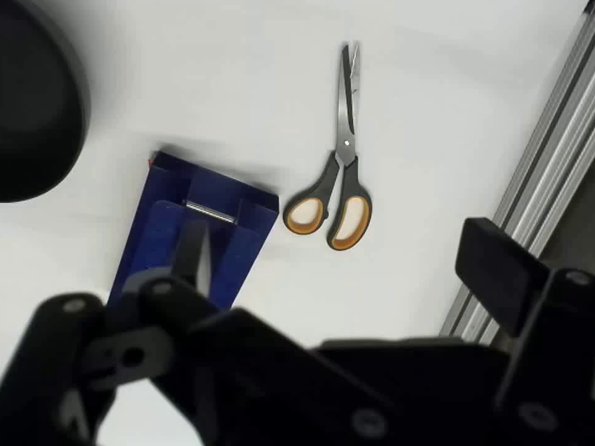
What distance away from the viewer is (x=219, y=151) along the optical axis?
440 millimetres

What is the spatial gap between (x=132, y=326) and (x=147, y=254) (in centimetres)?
35.7

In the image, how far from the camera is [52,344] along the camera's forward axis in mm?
89

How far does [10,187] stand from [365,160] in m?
0.329

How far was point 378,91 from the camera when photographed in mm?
427

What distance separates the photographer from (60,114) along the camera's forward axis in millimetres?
387

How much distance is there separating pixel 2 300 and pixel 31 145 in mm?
224

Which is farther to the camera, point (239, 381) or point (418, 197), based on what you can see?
point (418, 197)

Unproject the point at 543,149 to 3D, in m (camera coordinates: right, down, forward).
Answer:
(0.248, -0.074, 0.478)

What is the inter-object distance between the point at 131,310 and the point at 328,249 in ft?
1.338

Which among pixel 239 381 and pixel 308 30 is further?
pixel 308 30

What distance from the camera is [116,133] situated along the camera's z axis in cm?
42.6

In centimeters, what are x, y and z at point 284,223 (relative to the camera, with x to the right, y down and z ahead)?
(-1.4, 0.0, 48.0)

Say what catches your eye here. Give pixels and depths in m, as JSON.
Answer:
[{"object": "blue rack", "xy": [157, 235], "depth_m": 0.433}, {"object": "metal rail", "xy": [556, 131], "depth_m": 0.461}]

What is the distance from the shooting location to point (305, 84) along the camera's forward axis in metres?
0.417

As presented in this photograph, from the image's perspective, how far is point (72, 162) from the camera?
378 mm

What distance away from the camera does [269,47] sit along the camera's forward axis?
0.399 m
